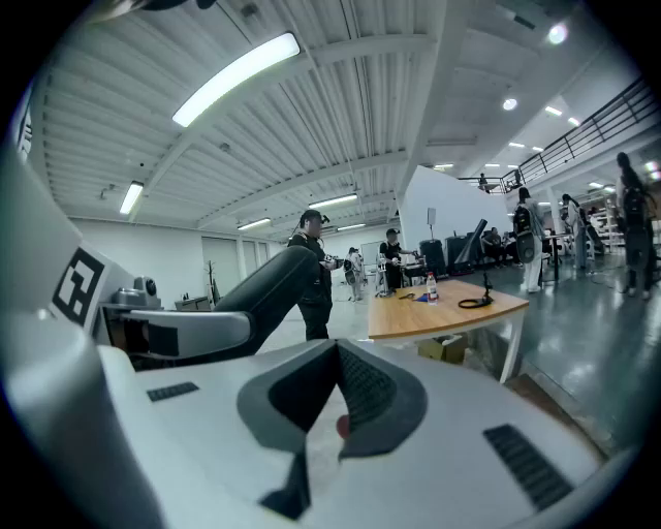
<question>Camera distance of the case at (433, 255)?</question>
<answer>3.58 m.</answer>
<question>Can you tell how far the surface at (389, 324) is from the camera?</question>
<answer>0.82 m.</answer>
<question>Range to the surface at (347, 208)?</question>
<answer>4.76 m.</answer>
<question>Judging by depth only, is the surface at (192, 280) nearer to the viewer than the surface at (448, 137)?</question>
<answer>No.</answer>
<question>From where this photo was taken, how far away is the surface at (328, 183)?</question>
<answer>3.36 m.</answer>
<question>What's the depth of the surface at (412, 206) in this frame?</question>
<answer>3.87 m.</answer>
